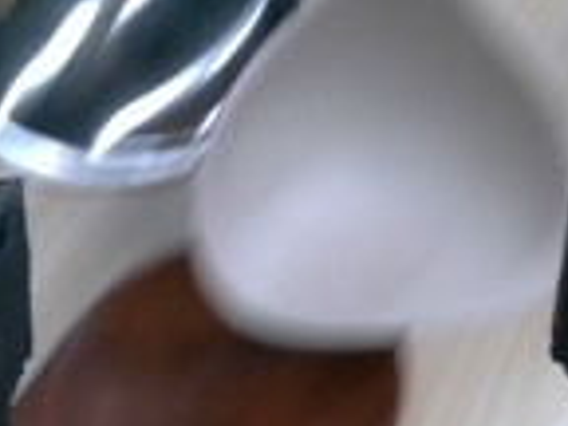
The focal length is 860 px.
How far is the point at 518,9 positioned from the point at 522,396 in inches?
5.90

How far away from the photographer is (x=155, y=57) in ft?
0.88

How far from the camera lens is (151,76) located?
26.4 centimetres

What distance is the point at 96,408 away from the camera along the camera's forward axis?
202 millimetres

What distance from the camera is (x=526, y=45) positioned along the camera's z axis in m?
0.31

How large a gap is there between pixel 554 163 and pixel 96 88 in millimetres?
133

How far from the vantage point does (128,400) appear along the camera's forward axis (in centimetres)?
20.5

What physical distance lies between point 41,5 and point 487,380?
0.577 feet

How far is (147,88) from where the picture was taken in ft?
0.86

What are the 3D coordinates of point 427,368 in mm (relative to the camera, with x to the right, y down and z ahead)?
(39, 42, 239)

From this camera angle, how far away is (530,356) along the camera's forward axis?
0.809ft

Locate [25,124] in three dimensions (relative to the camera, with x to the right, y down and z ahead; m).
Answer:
(-0.077, -0.027, 0.248)

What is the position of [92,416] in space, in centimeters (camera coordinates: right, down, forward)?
(-4.5, 4.8, 20.0)

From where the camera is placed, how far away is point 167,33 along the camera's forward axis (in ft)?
0.89

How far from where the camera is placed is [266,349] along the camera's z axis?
8.61 inches
